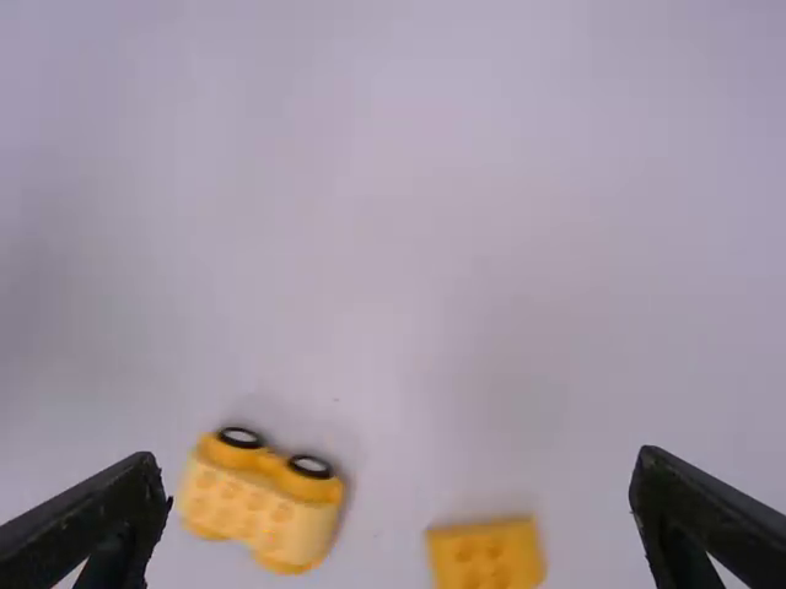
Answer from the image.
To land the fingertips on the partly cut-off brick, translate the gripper 4.8 cm to the right, 15.9 cm down and 9.7 cm forward.
